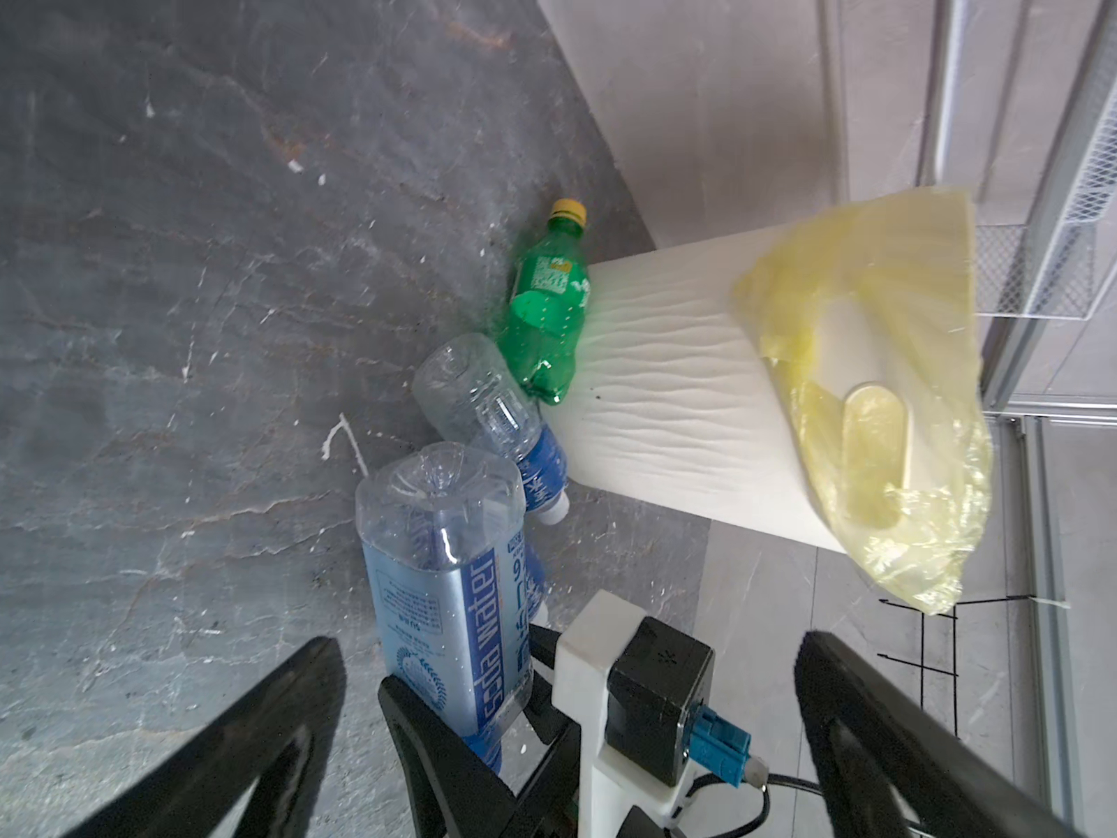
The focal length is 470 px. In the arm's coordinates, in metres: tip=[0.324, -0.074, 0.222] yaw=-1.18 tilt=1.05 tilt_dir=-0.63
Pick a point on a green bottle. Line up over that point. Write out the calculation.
Green bottle: at (546, 311)
Spot straight below the gripper: (177, 521)
Gap right in the picture ~ 0.205 m
Gap up in the picture ~ 0.112 m
Picture right, in the arm's axes = (cos(yaw), sin(yaw)) = (cos(-1.18), sin(-1.18)) = (0.381, -0.925)
Picture up, in the arm's axes = (-sin(yaw), cos(yaw)) = (0.925, 0.381)
Move = gap right * picture right + gap up * picture up = 0.205 * (0.381, -0.925) + 0.112 * (0.925, 0.381) = (0.182, -0.147) m
Goal = tip + move = (0.324, -0.074) + (0.182, -0.147) = (0.506, -0.221) m
Length of the move = sqrt(0.182**2 + (-0.147)**2) = 0.234 m
Lined up to begin with (within 0.02 m)? 0.234 >= 0.02, so no
